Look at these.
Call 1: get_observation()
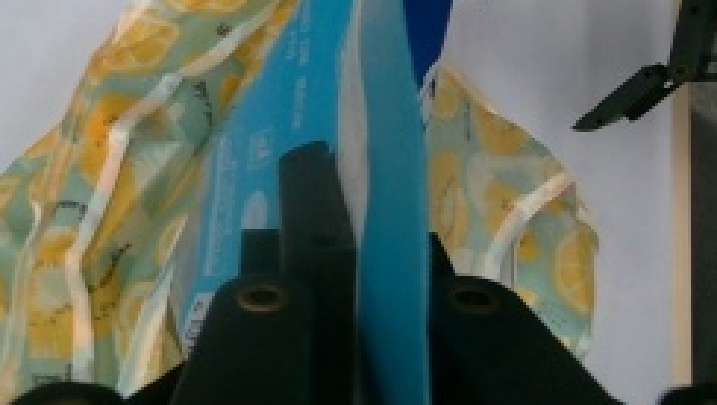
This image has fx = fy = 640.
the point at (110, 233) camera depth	23.8 centimeters.
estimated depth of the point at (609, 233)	37.6 centimeters.
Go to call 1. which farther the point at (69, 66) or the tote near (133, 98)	The point at (69, 66).
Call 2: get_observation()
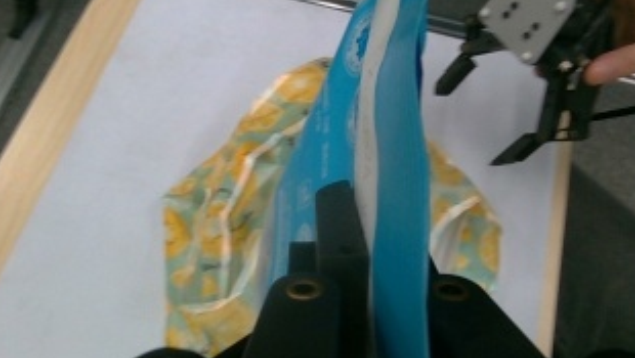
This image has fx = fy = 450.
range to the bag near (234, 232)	34.9 centimeters.
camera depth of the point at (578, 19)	31.3 centimeters.
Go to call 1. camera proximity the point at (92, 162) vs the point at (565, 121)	The point at (92, 162).
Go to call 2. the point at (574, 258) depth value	53.3 centimeters.
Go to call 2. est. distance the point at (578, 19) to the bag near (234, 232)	29.3 centimeters.
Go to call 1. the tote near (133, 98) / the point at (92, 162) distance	3.2 centimeters.
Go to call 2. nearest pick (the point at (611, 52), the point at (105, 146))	The point at (611, 52).
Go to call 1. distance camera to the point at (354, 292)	8.3 centimeters.
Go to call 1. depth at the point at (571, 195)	33.9 centimeters.
